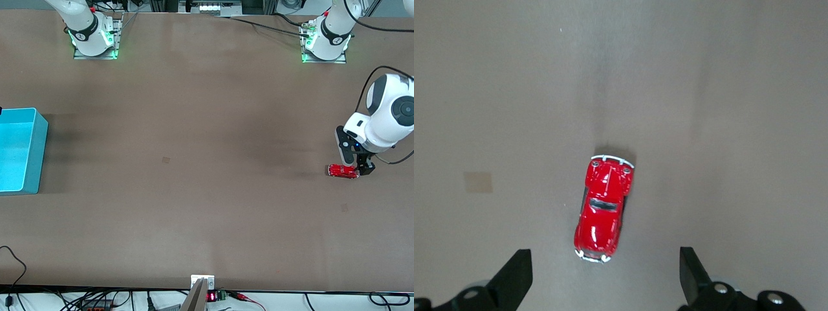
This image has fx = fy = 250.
**Question:** In which direction and by how much should the end effector translate sideways to align with the car at (603, 209)?
**Answer:** left: 0.8 centimetres

**Question:** Along the gripper frame's vertical axis, how far is the car at (603, 209) from where the gripper points?
**Answer:** up: 0.7 centimetres

**Question:** What is the remaining forward travel for the fingers to reach the car at (603, 209)?
**Answer:** 7.4 centimetres

